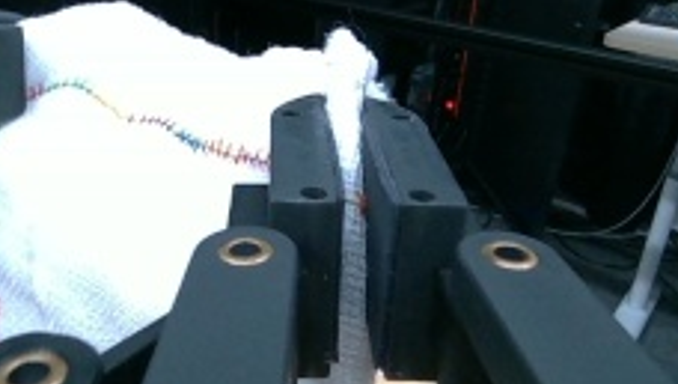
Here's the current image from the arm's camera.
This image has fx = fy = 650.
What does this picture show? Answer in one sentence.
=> A black robotic gripper is pinching a fold of white cloth that has a line of multicoloured stitching.
Would you say the towel @ (105, 189) or the point at (301, 189) is farther from the camera?
=> the towel @ (105, 189)
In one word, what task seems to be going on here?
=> Grasping
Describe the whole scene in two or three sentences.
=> Two black gripper jaws hold a pinched piece of white fabric, and the rest of the cloth spreads out to the left with colourful stitching across it. Another dark object is partly visible at the left edge beside the cloth. The background is dark and cluttered, with a small red light and a pale cable on the right.
closest to cam between the point at (281, 183) and the point at (111, 102)?
=> the point at (281, 183)
